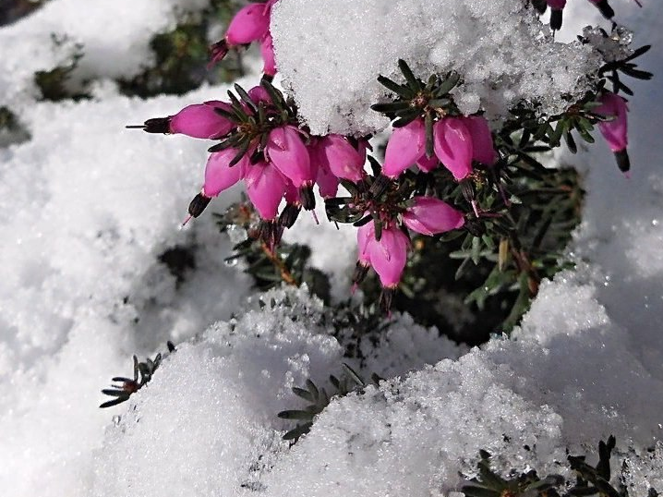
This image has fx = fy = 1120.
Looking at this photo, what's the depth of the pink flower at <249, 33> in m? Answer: roughly 0.112m
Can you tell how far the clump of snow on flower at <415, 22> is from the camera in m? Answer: roughly 0.106m
